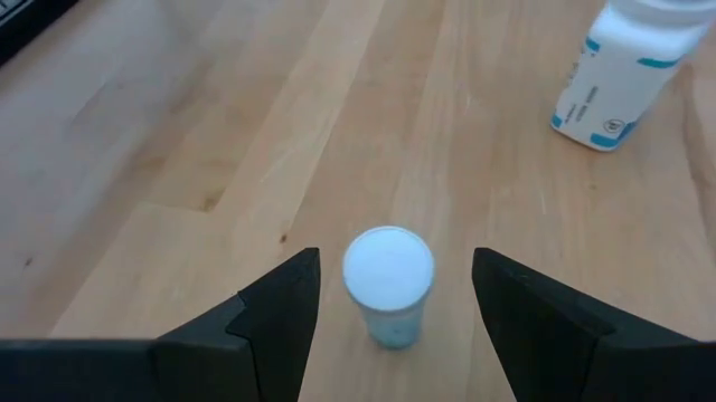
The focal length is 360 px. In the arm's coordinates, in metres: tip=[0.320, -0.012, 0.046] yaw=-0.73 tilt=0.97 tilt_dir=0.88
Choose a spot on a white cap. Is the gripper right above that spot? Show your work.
White cap: pixel (388, 264)
Going straight down, the gripper lands at: (394, 267)
Gap right in the picture ≈ -0.001 m
Gap up in the picture ≈ -0.001 m
Picture right, in the arm's axes = (cos(yaw), sin(yaw)) = (cos(-0.73), sin(-0.73)) = (0.745, -0.667)
Picture up, in the arm's axes = (-sin(yaw), cos(yaw)) = (0.667, 0.745)
Move = gap right * picture right + gap up * picture up = -0.001 * (0.745, -0.667) + (-0.001) * (0.667, 0.745) = (-0.001, 0.000) m
Target = tip + move = (0.320, -0.012) + (-0.001, 0.000) = (0.319, -0.012) m
Distance to move = sqrt((-0.001)^2 + 0.000^2) = 0.001 m
Lined up (within 0.02 m)? 0.001 < 0.02, so yes
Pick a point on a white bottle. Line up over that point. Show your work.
White bottle: pixel (647, 31)
Going straight down, the gripper lands at: (394, 267)
Gap right in the picture ≈ 0.104 m
Gap up in the picture ≈ 0.089 m
Picture right, in the arm's axes = (cos(yaw), sin(yaw)) = (cos(-0.73), sin(-0.73)) = (0.745, -0.667)
Picture up, in the arm's axes = (-sin(yaw), cos(yaw)) = (0.667, 0.745)
Move = gap right * picture right + gap up * picture up = 0.104 * (0.745, -0.667) + 0.089 * (0.667, 0.745) = (0.137, -0.003) m
Target = tip + move = (0.320, -0.012) + (0.137, -0.003) = (0.457, -0.015) m
Distance to move = sqrt(0.137^2 + (-0.003)^2) = 0.137 m
Lined up before moving (within 0.02 m)? 0.137 >= 0.02, so no
